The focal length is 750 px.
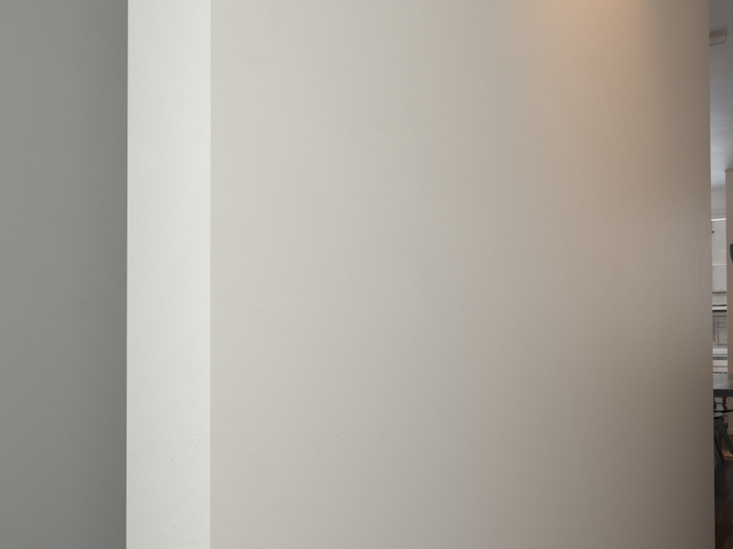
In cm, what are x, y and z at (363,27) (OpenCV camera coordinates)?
(0, -34, 107)

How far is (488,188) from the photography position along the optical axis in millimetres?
1401

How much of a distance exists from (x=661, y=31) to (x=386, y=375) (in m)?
2.10

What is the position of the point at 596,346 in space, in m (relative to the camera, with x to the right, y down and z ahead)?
(0.59, 0.19, 1.92)

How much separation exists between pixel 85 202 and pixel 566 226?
116cm

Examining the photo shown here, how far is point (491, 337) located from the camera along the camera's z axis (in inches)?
54.4

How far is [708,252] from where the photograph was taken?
3.34 m

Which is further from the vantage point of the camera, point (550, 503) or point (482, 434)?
point (550, 503)

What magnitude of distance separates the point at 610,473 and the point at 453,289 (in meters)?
1.01

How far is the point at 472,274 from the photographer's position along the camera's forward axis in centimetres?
133

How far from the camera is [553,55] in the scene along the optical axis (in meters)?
1.72

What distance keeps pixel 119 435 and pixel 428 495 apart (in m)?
1.03

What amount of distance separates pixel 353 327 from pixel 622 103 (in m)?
1.51

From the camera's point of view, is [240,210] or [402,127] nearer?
[240,210]

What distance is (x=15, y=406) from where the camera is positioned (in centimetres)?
165

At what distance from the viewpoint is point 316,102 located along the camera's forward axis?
97 cm

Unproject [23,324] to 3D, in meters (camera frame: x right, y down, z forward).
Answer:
(-0.78, 0.11, 1.68)

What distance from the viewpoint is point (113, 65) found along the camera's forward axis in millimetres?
1945

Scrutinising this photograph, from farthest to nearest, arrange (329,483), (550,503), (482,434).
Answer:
1. (550,503)
2. (482,434)
3. (329,483)

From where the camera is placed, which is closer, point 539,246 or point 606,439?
point 539,246

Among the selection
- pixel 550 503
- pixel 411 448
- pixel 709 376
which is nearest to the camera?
pixel 411 448

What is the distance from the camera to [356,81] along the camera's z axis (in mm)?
1048

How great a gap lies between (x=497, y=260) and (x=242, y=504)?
2.53ft
